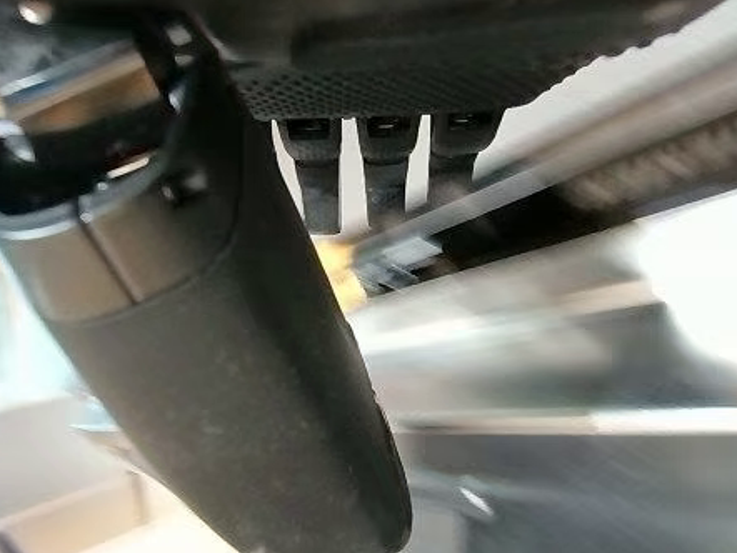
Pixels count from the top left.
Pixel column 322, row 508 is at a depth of 0.081 meters.
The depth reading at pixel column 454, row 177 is 0.154 meters.
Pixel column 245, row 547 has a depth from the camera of 0.083 meters.
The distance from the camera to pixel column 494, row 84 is 0.070 meters.
